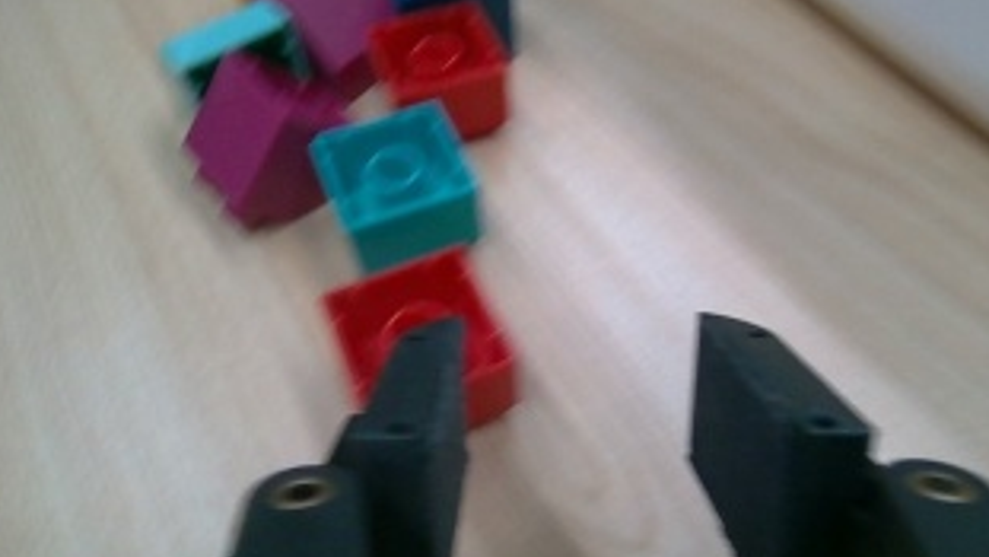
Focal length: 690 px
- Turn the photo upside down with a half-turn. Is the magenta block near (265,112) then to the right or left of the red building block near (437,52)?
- right
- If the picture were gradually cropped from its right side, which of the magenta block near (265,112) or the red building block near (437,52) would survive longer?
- the magenta block
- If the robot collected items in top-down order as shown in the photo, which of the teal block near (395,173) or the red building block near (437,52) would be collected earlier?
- the red building block
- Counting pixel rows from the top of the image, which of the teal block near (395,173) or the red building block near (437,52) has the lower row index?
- the red building block
